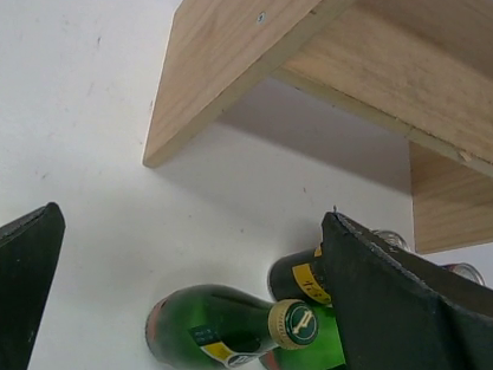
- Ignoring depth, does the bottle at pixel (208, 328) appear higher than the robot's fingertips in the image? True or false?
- false
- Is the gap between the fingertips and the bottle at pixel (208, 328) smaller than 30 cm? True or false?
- true
